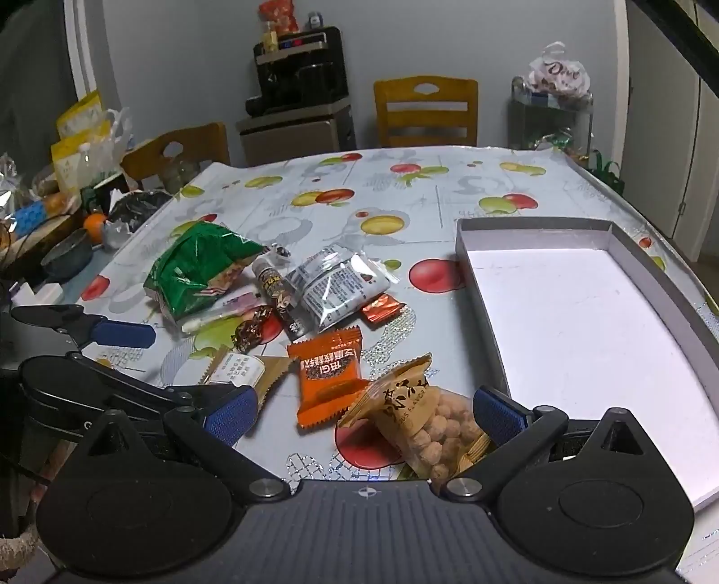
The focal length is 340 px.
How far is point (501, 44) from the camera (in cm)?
103.4
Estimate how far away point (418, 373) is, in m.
0.180
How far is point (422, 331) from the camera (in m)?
0.267
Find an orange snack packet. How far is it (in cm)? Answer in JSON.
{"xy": [330, 384], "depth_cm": 21.0}
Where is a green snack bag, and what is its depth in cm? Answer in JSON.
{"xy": [208, 256], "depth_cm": 30.7}
